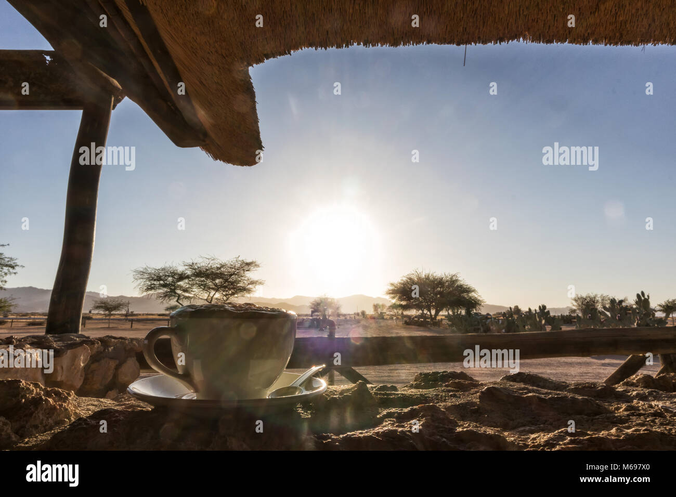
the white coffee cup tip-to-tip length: 4.3 inches
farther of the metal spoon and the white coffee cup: The metal spoon
